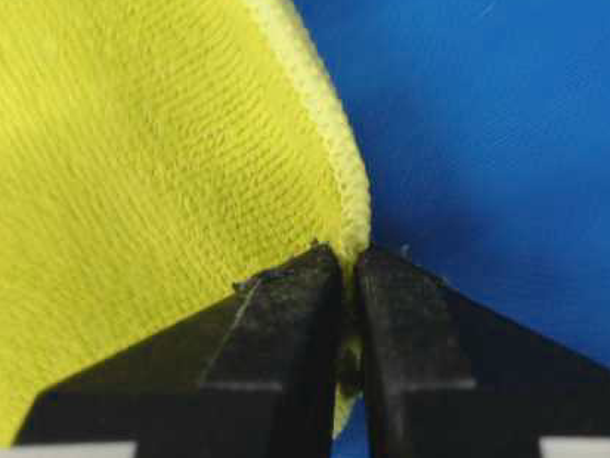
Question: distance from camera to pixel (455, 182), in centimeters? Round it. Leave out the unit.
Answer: 19

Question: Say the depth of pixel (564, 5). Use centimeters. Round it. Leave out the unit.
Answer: 19

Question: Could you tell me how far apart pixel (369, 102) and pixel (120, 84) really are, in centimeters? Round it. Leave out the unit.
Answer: 5

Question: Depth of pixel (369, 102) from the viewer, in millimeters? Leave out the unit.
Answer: 193

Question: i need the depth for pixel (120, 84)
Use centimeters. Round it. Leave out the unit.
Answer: 19

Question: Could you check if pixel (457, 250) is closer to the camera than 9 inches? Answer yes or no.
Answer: yes

